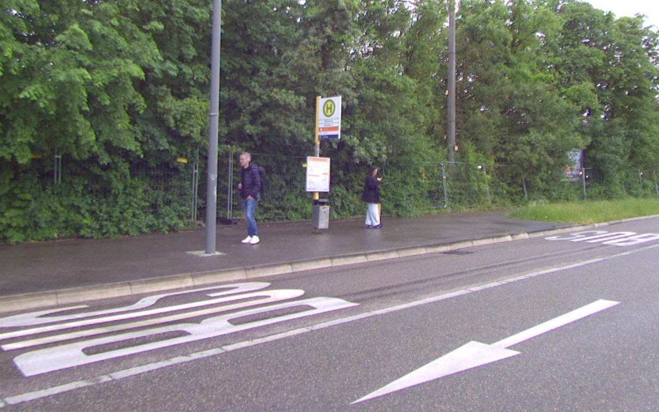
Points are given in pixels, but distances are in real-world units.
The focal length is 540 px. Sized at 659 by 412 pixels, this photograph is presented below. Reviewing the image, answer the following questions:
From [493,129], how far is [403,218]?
43.9 feet

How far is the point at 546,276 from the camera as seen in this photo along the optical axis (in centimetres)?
911

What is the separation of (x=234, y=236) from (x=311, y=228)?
275 centimetres

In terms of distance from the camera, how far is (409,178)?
66.1 ft

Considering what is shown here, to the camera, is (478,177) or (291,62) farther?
(478,177)

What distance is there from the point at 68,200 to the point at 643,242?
45.8 ft

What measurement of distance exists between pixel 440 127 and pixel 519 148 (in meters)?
4.79

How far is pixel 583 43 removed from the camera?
33927mm

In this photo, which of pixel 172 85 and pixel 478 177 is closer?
pixel 172 85

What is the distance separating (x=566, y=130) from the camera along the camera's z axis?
1097 inches

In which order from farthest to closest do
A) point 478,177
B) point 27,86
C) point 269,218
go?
point 478,177, point 269,218, point 27,86

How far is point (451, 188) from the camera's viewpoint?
2269cm

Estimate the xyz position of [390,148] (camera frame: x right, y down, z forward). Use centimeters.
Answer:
(212, -196, 1934)

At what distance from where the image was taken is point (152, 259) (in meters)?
8.94

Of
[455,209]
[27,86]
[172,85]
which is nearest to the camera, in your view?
[27,86]

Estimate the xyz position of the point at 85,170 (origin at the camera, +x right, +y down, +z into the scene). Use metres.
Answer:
(-5.84, -0.81, 12.51)

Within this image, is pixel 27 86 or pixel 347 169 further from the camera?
pixel 347 169

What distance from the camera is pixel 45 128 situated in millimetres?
10327

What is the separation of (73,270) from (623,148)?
114 feet

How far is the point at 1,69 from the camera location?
9615 mm

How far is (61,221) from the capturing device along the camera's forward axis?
1142 cm

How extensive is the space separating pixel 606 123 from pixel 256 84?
26.5 metres

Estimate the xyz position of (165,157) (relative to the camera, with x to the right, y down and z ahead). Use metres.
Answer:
(-4.09, -1.15, 13.11)
